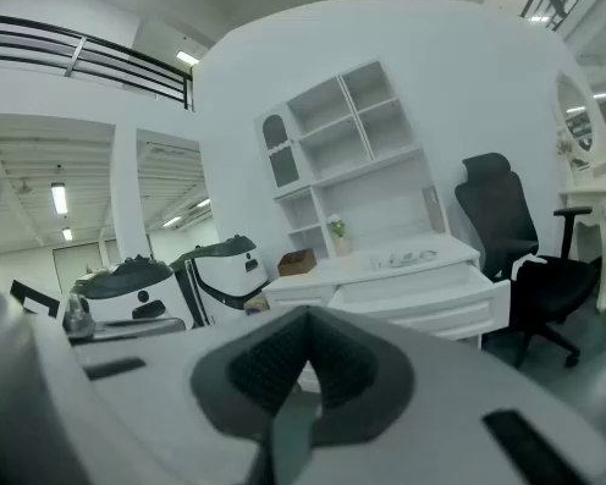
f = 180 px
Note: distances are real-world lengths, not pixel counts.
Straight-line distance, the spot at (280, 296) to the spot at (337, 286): 0.306 m.
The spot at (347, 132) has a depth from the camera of 1.093 m.
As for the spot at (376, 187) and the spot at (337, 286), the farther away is the spot at (376, 187).
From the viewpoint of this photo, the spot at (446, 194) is 0.927 m away.
